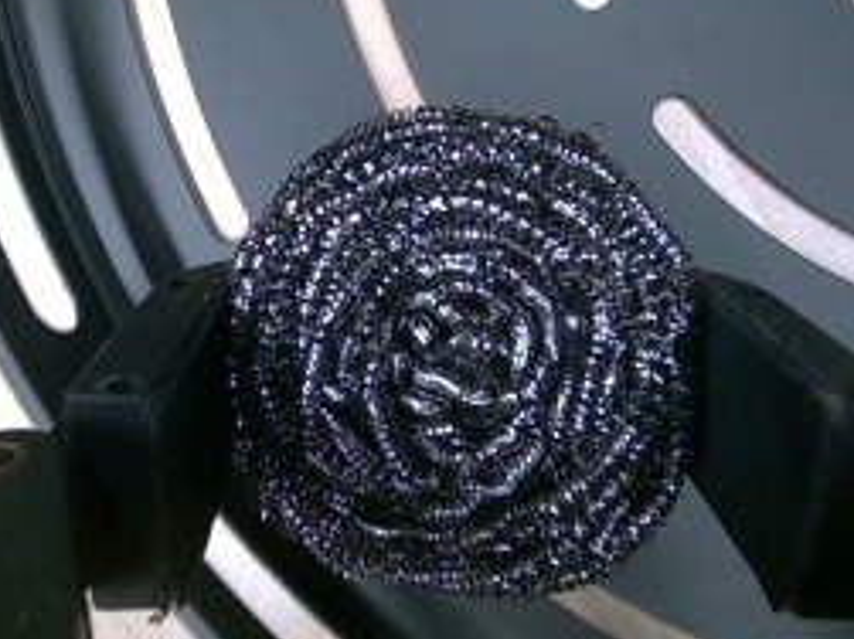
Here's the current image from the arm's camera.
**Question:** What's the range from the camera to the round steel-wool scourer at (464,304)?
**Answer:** About 0.072 m

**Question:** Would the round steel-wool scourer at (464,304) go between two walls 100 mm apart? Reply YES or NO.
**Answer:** YES

